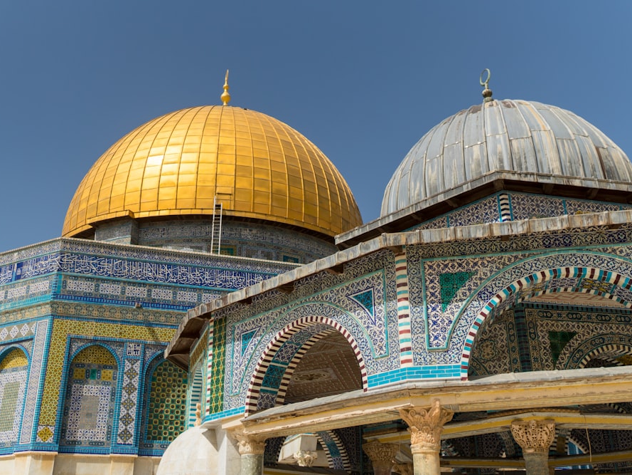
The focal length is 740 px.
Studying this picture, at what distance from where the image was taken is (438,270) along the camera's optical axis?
742 centimetres

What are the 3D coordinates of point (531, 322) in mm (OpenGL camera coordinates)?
(2686, -1055, -9207)

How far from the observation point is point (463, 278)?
7335mm

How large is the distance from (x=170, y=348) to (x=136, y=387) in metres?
1.33

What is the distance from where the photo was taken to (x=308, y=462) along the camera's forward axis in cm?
1480

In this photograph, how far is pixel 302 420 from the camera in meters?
8.09

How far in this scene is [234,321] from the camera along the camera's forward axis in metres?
9.38

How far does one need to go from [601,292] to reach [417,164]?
4386 millimetres

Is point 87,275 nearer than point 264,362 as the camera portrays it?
No

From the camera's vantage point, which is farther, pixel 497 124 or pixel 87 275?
pixel 87 275

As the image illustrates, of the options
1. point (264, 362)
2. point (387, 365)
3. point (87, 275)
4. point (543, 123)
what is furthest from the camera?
point (87, 275)

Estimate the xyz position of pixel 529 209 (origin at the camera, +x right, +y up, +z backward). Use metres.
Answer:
(2.73, 0.36, -9.43)

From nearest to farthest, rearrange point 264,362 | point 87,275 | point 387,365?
point 387,365 < point 264,362 < point 87,275

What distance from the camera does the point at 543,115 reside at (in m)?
10.9

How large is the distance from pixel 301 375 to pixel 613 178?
561 centimetres

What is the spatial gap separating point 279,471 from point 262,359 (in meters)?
2.09

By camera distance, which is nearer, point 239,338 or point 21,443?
point 239,338

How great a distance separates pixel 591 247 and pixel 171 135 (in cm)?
1238

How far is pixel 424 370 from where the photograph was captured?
7031 mm

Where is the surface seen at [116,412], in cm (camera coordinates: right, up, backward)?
(-326, -286, -1201)

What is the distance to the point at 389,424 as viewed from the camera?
35.4 ft

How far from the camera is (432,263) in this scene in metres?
7.45

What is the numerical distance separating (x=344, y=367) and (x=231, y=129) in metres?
8.27
